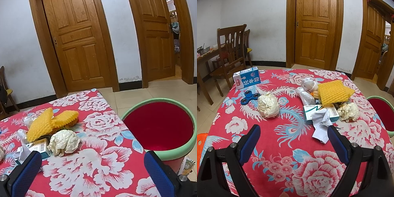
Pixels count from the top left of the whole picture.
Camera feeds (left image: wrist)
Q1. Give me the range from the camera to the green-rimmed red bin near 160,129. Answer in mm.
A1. 435

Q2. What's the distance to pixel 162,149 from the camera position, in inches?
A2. 17.8

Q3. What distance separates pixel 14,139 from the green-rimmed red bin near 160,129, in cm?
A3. 53.8

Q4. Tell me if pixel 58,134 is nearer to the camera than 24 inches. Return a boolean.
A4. true

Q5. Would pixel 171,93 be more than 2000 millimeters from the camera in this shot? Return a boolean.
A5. false

